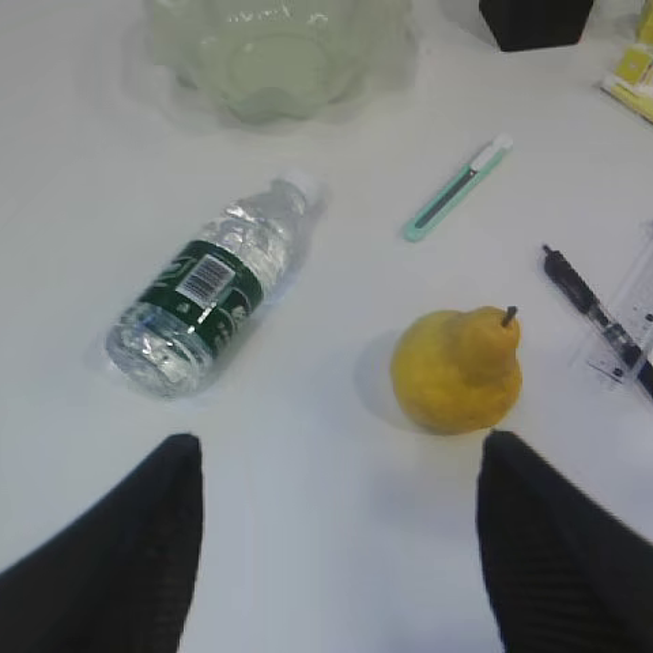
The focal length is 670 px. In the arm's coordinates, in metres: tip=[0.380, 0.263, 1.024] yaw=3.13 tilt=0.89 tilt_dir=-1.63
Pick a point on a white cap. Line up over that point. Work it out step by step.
White cap: pixel (302, 180)
Spot straight below the gripper: (301, 621)
Offset right in the picture ≈ -0.008 m
Offset up in the picture ≈ 0.270 m
Picture right, in the arm's axes = (cos(yaw), sin(yaw)) = (cos(3.13), sin(3.13)) = (-1.000, 0.012)
Picture up, in the arm's axes = (-sin(yaw), cos(yaw)) = (-0.012, -1.000)
Move = offset right × picture right + offset up × picture up = -0.008 × (-1.000, 0.012) + 0.270 × (-0.012, -1.000) = (0.005, -0.270) m
Goal = tip + move = (0.380, 0.263) + (0.005, -0.270) = (0.385, -0.007) m
Length of the move = √(0.005² + (-0.270)²) = 0.270 m
Already lined up (within 0.02 m)? 0.270 ≥ 0.02, so no
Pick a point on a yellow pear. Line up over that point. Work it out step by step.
Yellow pear: pixel (456, 373)
Spot straight below the gripper: (301, 621)
Offset right in the picture ≈ 0.078 m
Offset up in the picture ≈ 0.115 m
Picture right, in the arm's axes = (cos(yaw), sin(yaw)) = (cos(3.13), sin(3.13)) = (-1.000, 0.012)
Picture up, in the arm's axes = (-sin(yaw), cos(yaw)) = (-0.012, -1.000)
Move = offset right × picture right + offset up × picture up = 0.078 × (-1.000, 0.012) + 0.115 × (-0.012, -1.000) = (-0.079, -0.114) m
Goal = tip + move = (0.380, 0.263) + (-0.079, -0.114) = (0.301, 0.149) m
Length of the move = √((-0.079)² + (-0.114)²) = 0.139 m
Already lined up (within 0.02 m)? 0.139 ≥ 0.02, so no
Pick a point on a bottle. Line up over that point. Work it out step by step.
Bottle: pixel (169, 339)
Spot straight below the gripper: (301, 621)
Offset right in the picture ≈ -0.080 m
Offset up in the picture ≈ 0.137 m
Picture right, in the arm's axes = (cos(yaw), sin(yaw)) = (cos(3.13), sin(3.13)) = (-1.000, 0.012)
Picture up, in the arm's axes = (-sin(yaw), cos(yaw)) = (-0.012, -1.000)
Move = offset right × picture right + offset up × picture up = -0.080 × (-1.000, 0.012) + 0.137 × (-0.012, -1.000) = (0.078, -0.138) m
Goal = tip + move = (0.380, 0.263) + (0.078, -0.138) = (0.458, 0.125) m
Length of the move = √(0.078² + (-0.138)²) = 0.159 m
Already lined up (within 0.02 m)? 0.159 ≥ 0.02, so no
